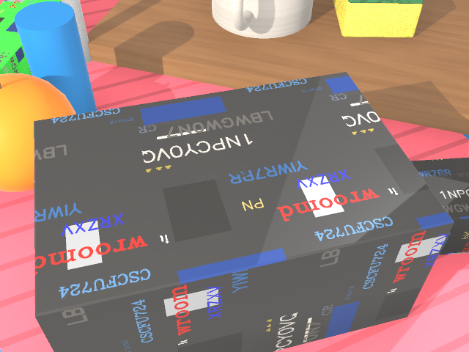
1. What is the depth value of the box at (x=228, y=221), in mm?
225
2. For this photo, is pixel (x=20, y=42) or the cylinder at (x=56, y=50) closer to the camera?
cylinder at (x=56, y=50)
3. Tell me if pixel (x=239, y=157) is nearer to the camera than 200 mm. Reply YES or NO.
NO
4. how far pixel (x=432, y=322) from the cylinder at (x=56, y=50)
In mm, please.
286
